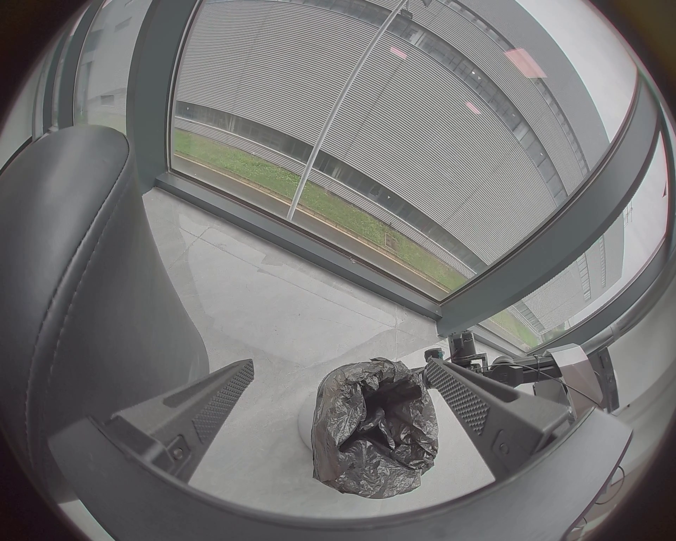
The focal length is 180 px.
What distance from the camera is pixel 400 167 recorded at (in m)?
0.471

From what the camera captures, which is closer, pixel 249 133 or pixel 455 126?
pixel 455 126

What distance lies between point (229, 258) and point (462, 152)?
763 mm

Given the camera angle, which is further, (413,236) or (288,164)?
(413,236)

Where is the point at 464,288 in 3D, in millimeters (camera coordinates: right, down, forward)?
(579, 76, 734)

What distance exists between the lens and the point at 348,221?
0.630 m

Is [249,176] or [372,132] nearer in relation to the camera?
[372,132]

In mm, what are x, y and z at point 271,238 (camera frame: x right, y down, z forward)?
(-237, -117, 623)

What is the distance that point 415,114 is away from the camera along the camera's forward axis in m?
0.360

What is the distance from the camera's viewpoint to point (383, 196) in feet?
1.786

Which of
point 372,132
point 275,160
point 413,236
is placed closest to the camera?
point 372,132

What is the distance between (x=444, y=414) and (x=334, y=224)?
0.848 meters

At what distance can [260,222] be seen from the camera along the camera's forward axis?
2.006 feet

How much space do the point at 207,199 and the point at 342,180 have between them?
0.495 m

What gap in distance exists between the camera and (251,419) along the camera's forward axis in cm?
31.8

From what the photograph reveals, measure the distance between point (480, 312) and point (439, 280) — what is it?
0.222 m

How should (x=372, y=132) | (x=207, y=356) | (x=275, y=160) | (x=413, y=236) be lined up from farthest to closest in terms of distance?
(x=413, y=236)
(x=275, y=160)
(x=372, y=132)
(x=207, y=356)

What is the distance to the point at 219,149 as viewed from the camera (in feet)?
1.597

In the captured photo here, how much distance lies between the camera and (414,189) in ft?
1.667

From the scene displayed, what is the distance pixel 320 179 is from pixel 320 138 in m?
0.125

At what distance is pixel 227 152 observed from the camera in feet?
1.625

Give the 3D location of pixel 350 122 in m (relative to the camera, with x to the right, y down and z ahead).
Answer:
(0.033, -0.400, 0.406)

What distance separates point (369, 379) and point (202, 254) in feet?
1.854
